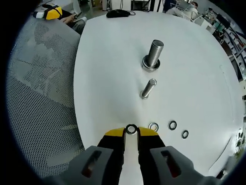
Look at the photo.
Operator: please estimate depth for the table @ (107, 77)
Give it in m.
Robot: 0.164
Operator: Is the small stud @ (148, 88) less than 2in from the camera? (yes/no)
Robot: No
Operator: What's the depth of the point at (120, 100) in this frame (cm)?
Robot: 15.0
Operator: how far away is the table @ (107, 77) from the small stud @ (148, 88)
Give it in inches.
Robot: 3.7
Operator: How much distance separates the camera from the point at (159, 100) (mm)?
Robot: 149
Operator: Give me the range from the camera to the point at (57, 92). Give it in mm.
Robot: 153
